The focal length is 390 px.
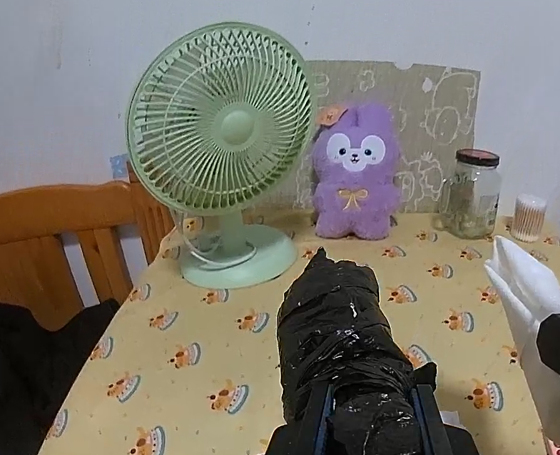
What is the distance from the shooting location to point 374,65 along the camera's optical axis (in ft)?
1.974

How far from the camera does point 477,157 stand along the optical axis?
53.2cm

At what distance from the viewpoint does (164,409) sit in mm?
315

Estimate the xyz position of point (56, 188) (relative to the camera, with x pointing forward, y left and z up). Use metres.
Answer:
(0.709, 0.474, 0.099)

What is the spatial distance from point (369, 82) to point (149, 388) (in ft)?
1.826

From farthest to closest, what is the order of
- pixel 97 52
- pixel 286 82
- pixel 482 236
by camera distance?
pixel 97 52, pixel 482 236, pixel 286 82

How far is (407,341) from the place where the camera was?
0.366 meters

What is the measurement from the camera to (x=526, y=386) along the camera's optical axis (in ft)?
0.917

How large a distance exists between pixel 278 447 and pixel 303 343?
0.159 feet

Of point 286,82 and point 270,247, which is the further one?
point 270,247

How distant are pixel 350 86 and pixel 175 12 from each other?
34.1cm

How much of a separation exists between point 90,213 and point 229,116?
484 mm

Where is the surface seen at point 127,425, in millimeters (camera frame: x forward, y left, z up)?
(299, 149, -169)

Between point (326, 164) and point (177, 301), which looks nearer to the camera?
point (177, 301)

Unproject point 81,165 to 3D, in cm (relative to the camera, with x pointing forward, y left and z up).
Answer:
(70.9, 40.9, 13.9)

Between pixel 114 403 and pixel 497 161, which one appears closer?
pixel 114 403

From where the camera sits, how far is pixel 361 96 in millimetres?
624

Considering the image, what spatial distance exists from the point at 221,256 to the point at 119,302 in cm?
40.6

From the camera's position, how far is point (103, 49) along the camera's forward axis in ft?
2.040

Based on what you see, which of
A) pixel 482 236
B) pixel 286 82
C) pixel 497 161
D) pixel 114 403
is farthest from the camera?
pixel 482 236

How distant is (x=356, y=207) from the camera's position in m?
0.578

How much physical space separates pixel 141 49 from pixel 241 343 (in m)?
0.548

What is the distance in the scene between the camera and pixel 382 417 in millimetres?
85
